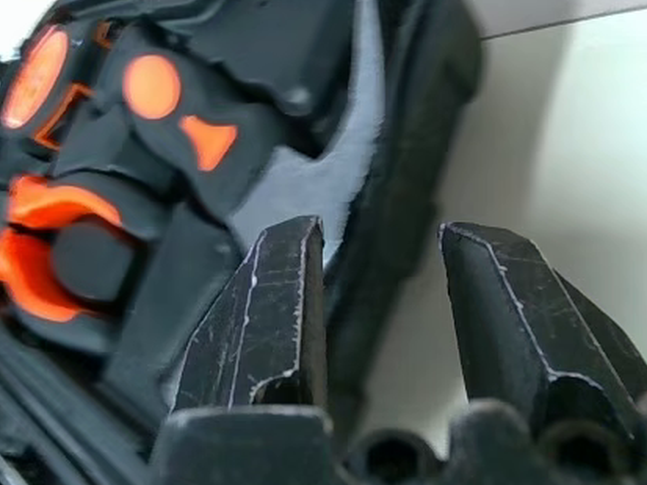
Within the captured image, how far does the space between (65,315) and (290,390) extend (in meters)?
0.148

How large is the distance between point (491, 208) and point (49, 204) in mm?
141

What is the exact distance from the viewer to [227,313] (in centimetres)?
7.3

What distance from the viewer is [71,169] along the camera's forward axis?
0.205m

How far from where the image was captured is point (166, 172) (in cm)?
19.0

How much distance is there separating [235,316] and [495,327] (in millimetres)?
33

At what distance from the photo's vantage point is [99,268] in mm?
194

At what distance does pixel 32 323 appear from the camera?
0.199 metres

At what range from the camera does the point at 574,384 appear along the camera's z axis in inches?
2.50

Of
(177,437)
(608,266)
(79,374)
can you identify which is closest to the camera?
(177,437)

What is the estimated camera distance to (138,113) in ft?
0.622

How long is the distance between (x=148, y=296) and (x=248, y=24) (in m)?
0.084

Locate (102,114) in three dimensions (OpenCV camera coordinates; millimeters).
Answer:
(-74, -43, 210)

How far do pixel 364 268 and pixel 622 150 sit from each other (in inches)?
2.74

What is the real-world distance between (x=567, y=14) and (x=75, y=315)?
0.551 ft

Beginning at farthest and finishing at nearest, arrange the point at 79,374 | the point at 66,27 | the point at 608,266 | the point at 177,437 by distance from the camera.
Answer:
the point at 66,27, the point at 79,374, the point at 608,266, the point at 177,437

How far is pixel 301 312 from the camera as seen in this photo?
0.071m

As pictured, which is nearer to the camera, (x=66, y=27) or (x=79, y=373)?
(x=79, y=373)

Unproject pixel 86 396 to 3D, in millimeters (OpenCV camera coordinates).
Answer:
(-65, 42, 172)

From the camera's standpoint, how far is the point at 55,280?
0.682 feet

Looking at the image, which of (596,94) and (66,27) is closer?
(596,94)

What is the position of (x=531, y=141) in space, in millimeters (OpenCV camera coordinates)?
(55, -26, 160)

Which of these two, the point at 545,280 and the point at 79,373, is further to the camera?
the point at 79,373
